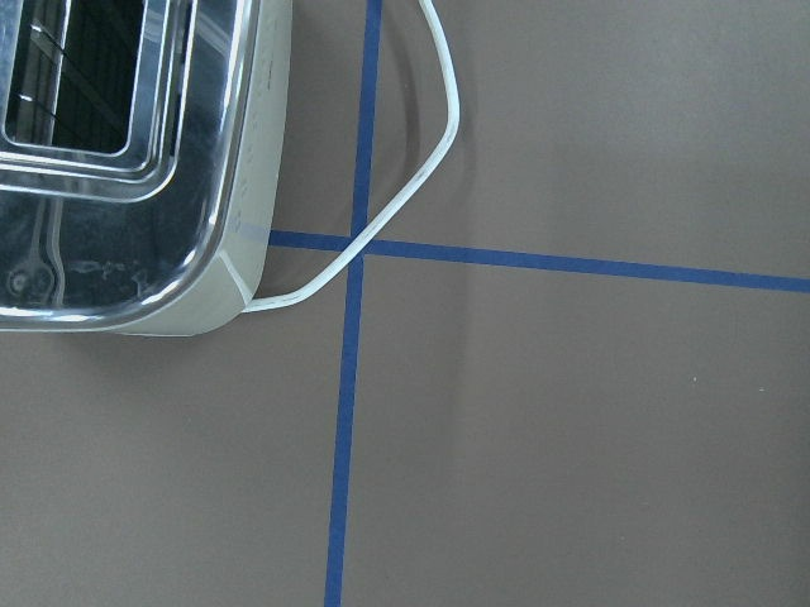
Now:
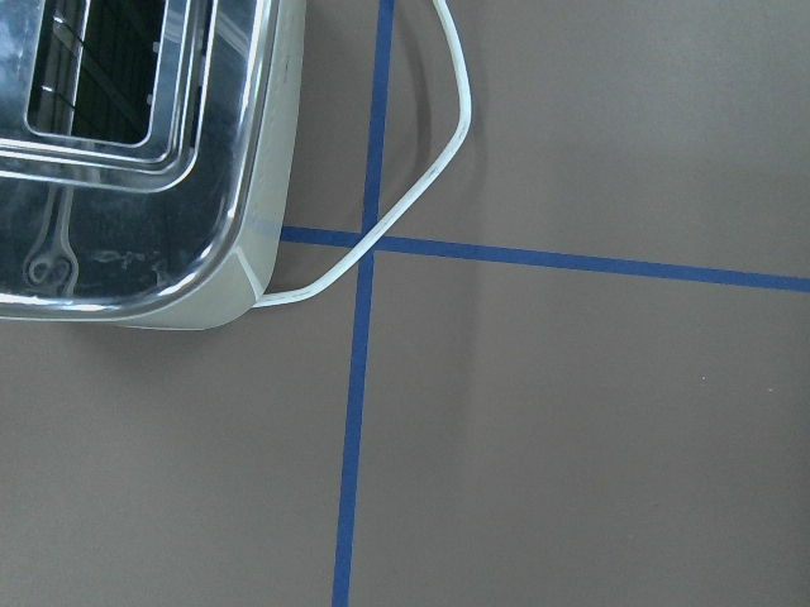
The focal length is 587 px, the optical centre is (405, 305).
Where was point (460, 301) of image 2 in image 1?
[450, 304]
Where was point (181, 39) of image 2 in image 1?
[160, 45]
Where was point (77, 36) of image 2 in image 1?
[57, 44]
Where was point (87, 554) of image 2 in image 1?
[78, 561]
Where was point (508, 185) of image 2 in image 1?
[497, 187]
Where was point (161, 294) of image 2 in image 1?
[143, 303]
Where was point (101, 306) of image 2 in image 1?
[83, 316]
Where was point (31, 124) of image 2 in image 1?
[9, 134]
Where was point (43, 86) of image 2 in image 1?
[22, 96]
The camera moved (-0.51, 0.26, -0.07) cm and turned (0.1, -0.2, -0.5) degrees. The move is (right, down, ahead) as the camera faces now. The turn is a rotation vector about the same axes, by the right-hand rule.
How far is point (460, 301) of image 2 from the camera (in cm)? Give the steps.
Match in image 1: (450, 304)
Lens distortion: small
Corrected for the turn = (450, 304) rotated by (-0.1, 0.2, 0.5) degrees = (452, 305)
Disparity in x = 452 − 460 = -8 px, too small to triangulate
Estimated depth ≈ 38.7 cm
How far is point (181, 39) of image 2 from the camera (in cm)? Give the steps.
Match in image 1: (160, 45)
Lens distortion: small
Corrected for the turn = (160, 45) rotated by (-0.1, 0.2, 0.5) degrees = (165, 44)
Disparity in x = 165 − 181 = -16 px
Pixels from centre = 165 − 405 = -240 px
Depth = (focal length × move right − pixels from centre × move ahead) / disparity = (587 × (-0.51) − (-240) × (-0.07)) / (-16) = (-299.37 − 16.8) / (-16) = -316.17 / (-16) = 19.8 cm
